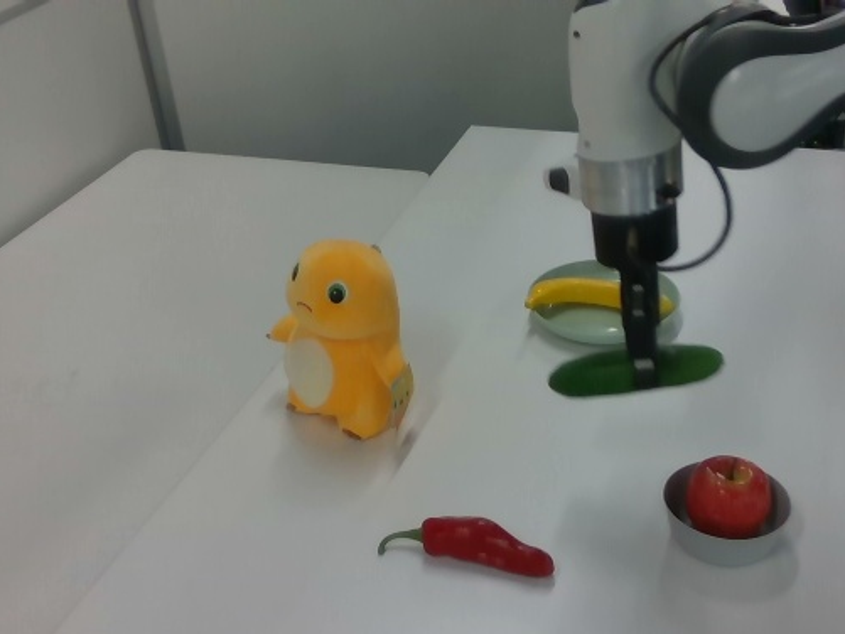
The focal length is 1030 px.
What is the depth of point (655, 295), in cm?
93.8
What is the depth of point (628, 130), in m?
0.845
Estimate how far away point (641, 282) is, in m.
0.918
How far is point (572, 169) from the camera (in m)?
0.909
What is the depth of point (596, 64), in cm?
82.3
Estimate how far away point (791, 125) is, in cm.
74.4
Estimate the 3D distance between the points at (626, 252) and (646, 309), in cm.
5.4
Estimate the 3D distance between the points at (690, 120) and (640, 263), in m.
0.170
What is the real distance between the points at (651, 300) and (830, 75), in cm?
26.5
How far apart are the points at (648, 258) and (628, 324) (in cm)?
6.0
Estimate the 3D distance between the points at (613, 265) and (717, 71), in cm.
22.0
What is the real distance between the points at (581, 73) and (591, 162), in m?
0.075
